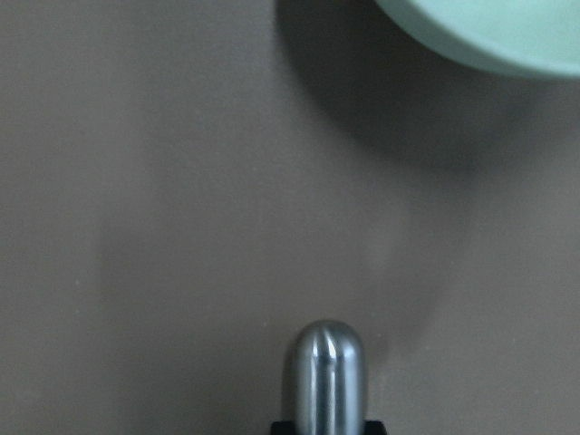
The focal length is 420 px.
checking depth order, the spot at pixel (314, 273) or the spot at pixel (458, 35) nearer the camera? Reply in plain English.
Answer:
The nearer one is the spot at pixel (458, 35).
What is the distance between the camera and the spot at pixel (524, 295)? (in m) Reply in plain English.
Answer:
Roughly 0.16 m from the viewpoint.
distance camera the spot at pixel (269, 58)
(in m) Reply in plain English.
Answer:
I'd say 0.15 m.
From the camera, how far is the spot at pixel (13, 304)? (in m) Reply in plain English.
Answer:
I'd estimate 0.16 m.
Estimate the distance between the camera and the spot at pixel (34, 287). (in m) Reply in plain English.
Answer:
Maybe 0.16 m.
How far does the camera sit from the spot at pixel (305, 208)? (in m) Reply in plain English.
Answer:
About 0.16 m from the camera.
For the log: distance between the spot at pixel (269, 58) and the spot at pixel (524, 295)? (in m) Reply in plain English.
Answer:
My estimate is 0.13 m.
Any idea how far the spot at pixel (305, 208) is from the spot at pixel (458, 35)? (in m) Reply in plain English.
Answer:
I get 0.08 m.
